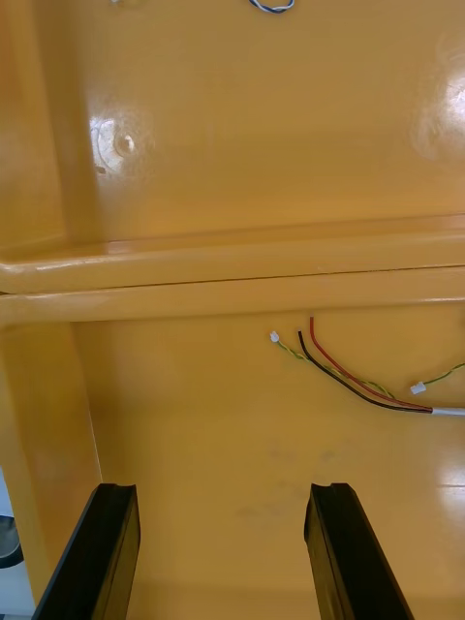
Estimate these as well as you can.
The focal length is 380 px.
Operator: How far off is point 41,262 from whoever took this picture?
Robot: 0.178 meters
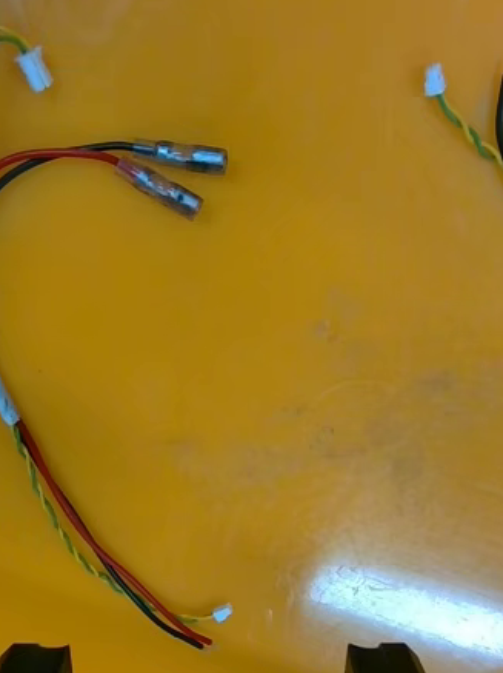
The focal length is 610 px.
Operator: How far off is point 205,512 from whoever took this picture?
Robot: 0.185 meters
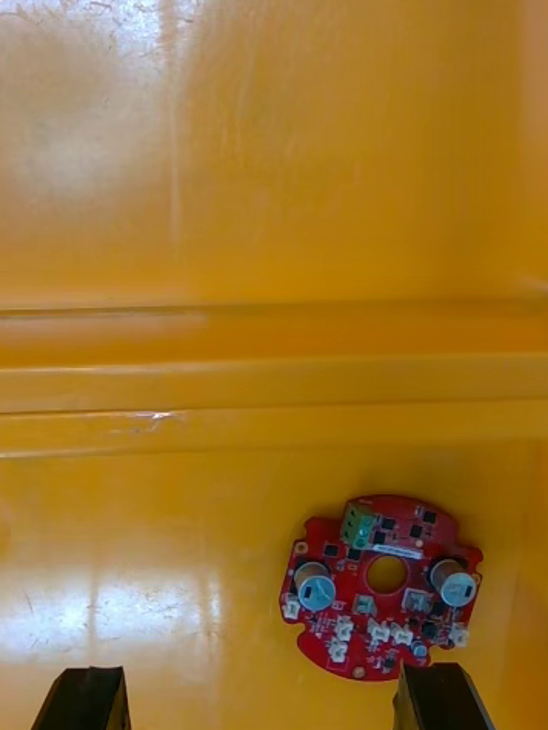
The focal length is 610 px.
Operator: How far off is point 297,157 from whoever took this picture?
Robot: 0.230 meters
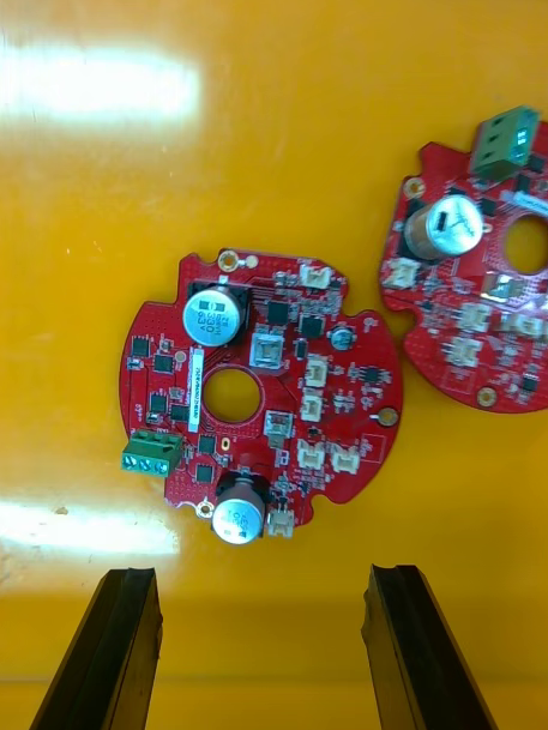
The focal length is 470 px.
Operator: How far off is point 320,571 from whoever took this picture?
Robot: 0.182 meters
